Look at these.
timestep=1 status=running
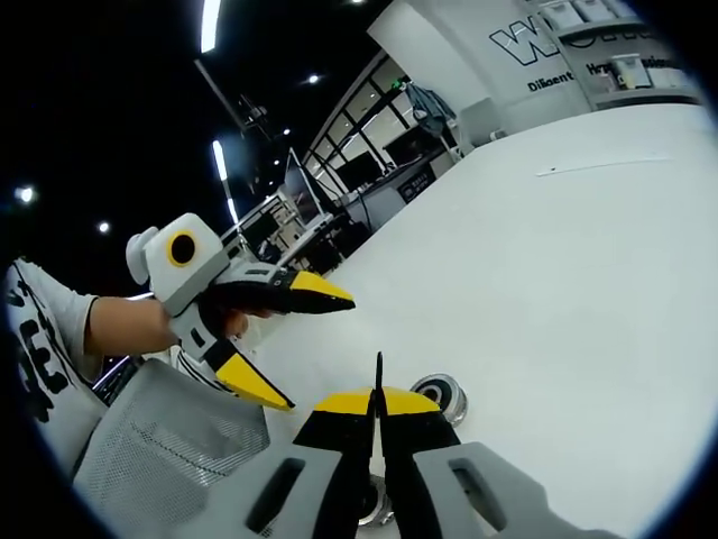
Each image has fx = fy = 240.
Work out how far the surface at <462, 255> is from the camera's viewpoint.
approximately 12in

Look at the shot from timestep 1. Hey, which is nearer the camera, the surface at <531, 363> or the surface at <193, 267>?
the surface at <531, 363>

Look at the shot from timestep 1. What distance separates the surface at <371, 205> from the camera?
approximately 89in

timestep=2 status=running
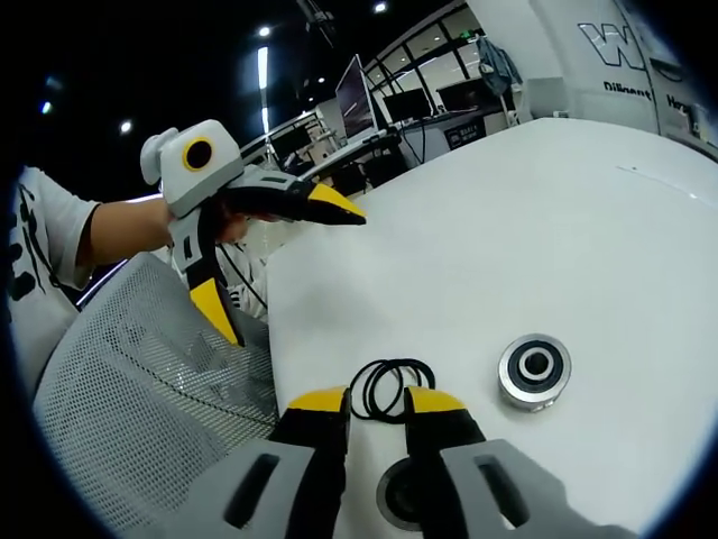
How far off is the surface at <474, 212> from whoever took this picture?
approximately 11in

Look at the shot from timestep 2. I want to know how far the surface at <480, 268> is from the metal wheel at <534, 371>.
approximately 5in

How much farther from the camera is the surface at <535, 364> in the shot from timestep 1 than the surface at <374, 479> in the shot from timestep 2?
1in

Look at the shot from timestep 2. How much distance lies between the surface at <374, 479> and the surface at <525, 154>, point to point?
approximately 22in

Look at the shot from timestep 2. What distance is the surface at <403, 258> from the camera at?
approximately 10in

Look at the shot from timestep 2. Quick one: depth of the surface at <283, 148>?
approximately 114in

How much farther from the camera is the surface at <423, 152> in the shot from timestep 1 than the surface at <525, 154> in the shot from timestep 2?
74in

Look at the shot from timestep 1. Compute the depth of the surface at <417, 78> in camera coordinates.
approximately 71in

